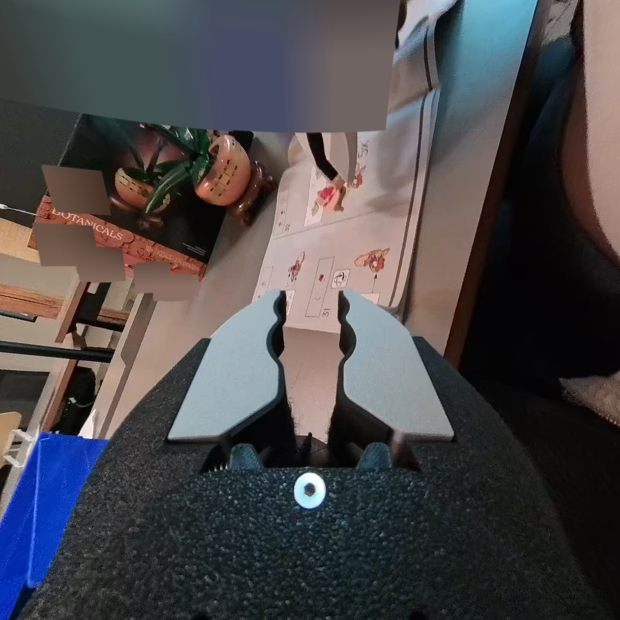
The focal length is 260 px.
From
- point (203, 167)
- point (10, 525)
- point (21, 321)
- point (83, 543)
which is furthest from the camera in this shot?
point (21, 321)

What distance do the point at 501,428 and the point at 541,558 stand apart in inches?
0.98

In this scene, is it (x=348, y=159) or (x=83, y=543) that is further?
(x=348, y=159)

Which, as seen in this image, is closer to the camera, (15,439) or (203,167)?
(203,167)

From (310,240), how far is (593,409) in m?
0.227

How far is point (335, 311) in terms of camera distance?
8.04 inches

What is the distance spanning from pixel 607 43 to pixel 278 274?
0.779 ft

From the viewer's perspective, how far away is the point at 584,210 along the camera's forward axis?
0.142 metres

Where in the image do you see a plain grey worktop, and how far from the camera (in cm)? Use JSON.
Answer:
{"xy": [234, 268], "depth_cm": 34.7}

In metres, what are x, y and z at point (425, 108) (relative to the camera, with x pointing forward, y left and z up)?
(0.201, -0.089, 0.156)

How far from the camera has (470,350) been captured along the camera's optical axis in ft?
0.633

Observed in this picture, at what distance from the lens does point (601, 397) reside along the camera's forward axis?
142 millimetres

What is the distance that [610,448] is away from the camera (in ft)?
0.428

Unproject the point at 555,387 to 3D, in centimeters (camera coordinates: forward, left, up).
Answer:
(17.7, -16.7, -5.3)

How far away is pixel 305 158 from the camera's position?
299 millimetres

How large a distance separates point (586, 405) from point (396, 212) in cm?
16.3

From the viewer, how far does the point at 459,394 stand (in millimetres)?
72

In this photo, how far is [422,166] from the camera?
7.41 inches

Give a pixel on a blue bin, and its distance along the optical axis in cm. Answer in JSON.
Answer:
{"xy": [43, 503], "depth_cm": 26.0}
